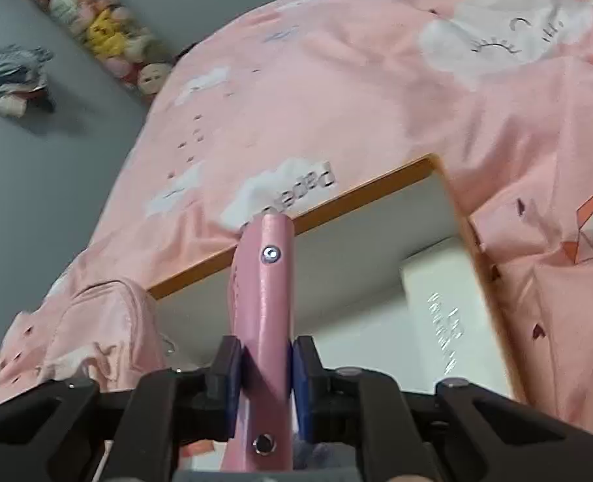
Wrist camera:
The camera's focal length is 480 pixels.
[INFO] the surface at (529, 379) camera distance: 11.5 in
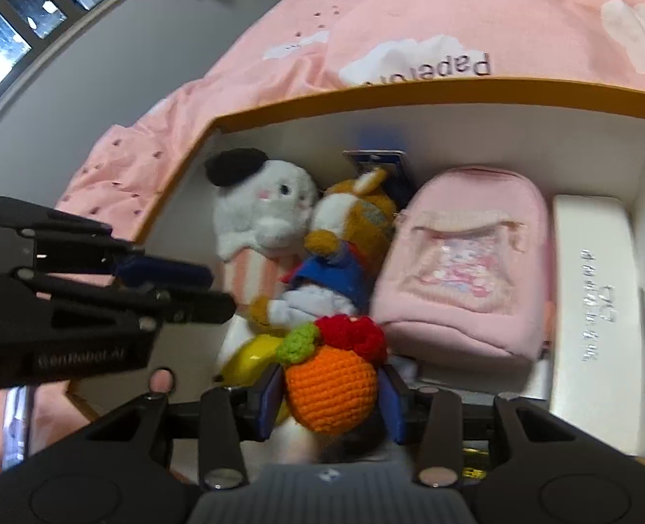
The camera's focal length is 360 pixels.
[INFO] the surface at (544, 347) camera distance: 6.4 in
